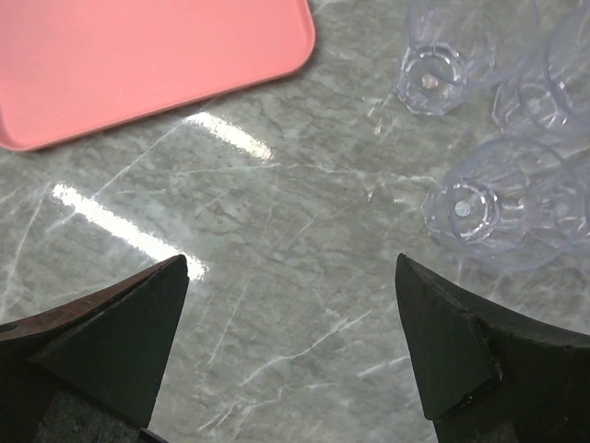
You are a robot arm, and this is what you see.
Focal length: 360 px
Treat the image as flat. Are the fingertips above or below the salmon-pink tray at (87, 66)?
Below.
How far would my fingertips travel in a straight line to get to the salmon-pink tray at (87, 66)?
About 30.9 centimetres.
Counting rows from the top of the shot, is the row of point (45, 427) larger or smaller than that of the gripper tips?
Larger.
